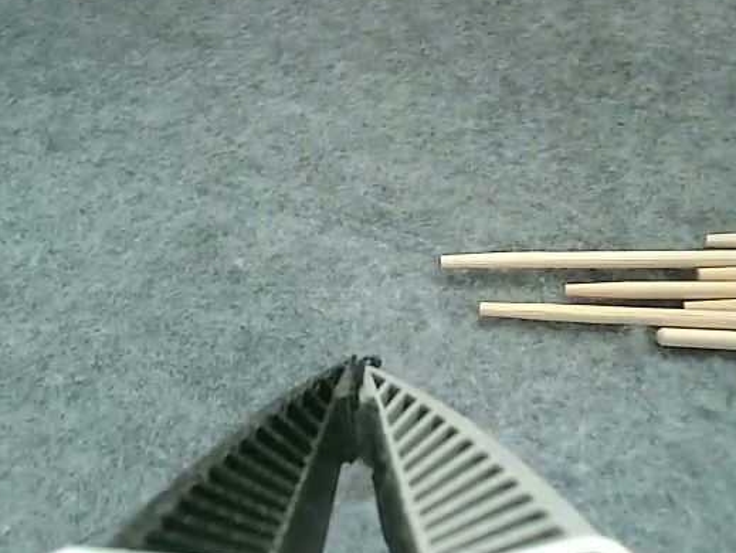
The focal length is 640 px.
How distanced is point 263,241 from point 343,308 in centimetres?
4.3

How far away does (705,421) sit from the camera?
188 millimetres

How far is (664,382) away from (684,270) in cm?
4.0

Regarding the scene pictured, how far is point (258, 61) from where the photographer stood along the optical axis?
0.950ft

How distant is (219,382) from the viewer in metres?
0.21

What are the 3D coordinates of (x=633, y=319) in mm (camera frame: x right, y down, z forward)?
(84, 14, 204)

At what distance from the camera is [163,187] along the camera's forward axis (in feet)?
0.84

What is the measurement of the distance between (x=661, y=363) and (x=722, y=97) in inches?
4.75

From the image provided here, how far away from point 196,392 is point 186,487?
4.69 inches

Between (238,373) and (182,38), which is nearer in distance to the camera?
(238,373)

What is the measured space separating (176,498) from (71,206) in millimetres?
197

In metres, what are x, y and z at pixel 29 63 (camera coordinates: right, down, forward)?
(-0.162, -0.102, 0.309)

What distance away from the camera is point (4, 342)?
225 mm

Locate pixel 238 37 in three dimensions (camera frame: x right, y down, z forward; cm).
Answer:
(-6.0, -11.2, 30.1)

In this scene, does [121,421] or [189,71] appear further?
[189,71]

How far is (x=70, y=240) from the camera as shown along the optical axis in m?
0.25

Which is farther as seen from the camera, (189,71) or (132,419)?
(189,71)

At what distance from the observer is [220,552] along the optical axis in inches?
3.30

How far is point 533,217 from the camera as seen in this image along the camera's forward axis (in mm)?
230

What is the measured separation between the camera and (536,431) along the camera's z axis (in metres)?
0.19

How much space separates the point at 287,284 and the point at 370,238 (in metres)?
0.03
